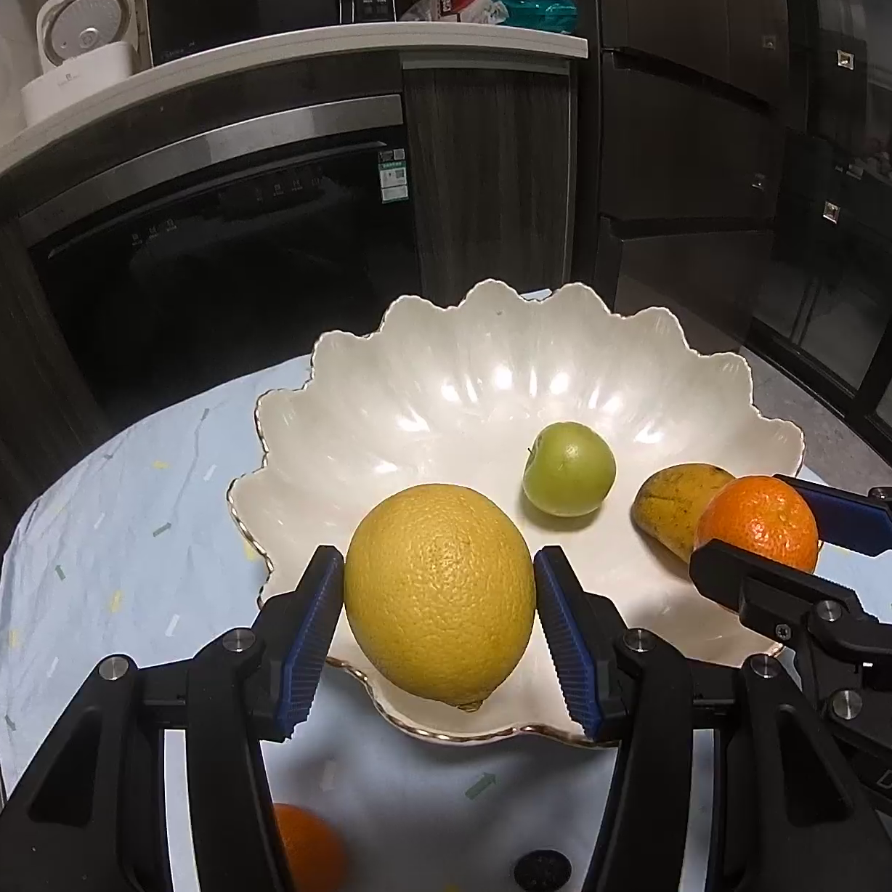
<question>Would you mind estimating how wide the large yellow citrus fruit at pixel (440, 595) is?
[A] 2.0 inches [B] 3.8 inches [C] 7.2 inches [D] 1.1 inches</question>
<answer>A</answer>
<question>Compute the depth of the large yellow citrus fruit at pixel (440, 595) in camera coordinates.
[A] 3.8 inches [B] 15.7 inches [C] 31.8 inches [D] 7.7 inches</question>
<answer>A</answer>
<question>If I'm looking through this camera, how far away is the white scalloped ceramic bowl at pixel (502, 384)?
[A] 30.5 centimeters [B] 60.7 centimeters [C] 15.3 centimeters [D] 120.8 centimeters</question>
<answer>A</answer>
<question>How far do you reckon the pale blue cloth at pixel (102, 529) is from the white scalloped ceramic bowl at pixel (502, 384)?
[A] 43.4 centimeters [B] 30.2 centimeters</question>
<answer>B</answer>
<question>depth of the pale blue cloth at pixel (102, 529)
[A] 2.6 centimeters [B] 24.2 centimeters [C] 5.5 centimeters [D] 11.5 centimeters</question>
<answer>B</answer>
